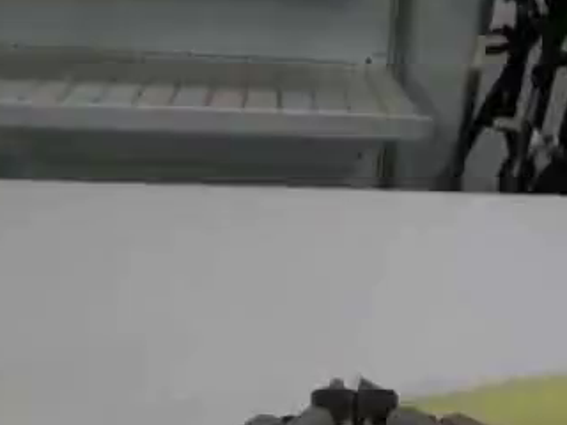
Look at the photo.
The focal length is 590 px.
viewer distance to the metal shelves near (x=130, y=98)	0.97 m
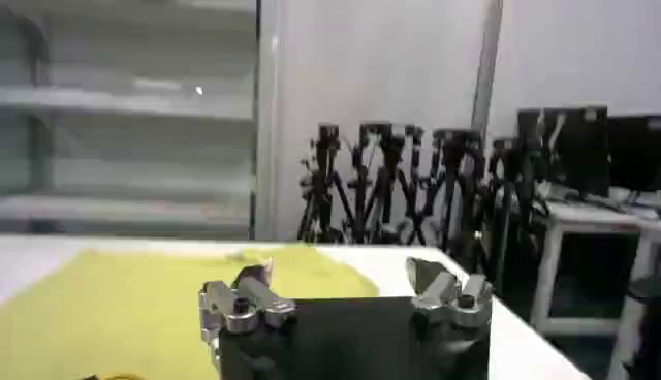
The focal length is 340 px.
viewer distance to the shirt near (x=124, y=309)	0.37 m
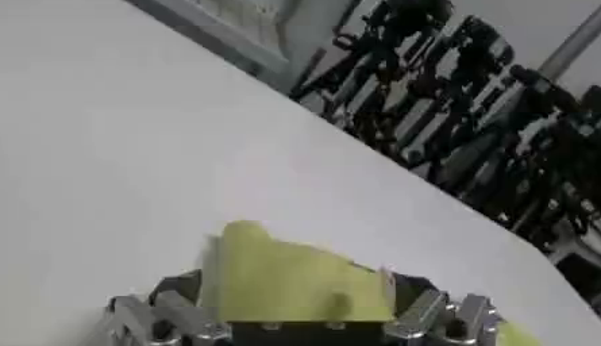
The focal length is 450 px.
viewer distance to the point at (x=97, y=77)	0.35 m
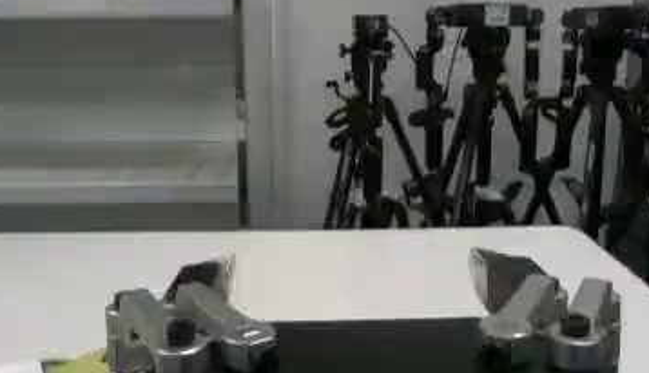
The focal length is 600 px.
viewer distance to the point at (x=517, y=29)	1.61 m
